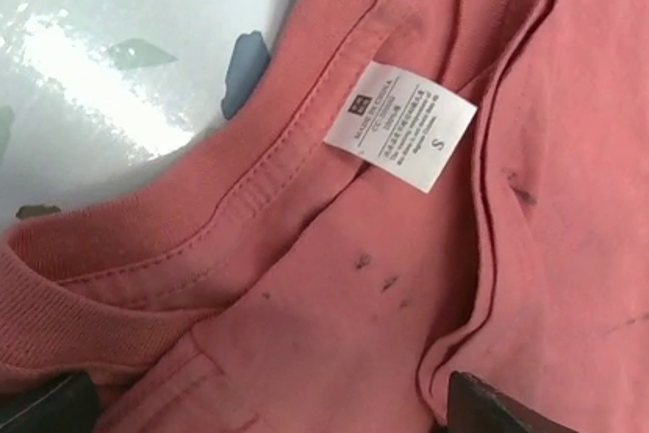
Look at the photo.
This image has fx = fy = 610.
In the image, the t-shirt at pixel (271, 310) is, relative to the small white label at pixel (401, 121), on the left.
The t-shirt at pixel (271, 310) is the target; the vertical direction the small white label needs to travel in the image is down.
